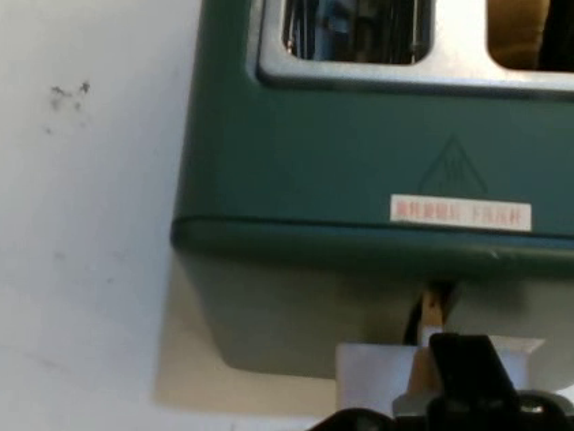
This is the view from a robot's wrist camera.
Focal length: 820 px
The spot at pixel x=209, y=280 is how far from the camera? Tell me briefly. Depth: 7.9 in.
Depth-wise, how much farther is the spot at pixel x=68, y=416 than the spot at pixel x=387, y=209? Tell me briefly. Close to 6.2 in.
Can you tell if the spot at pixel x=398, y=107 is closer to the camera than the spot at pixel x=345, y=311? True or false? True
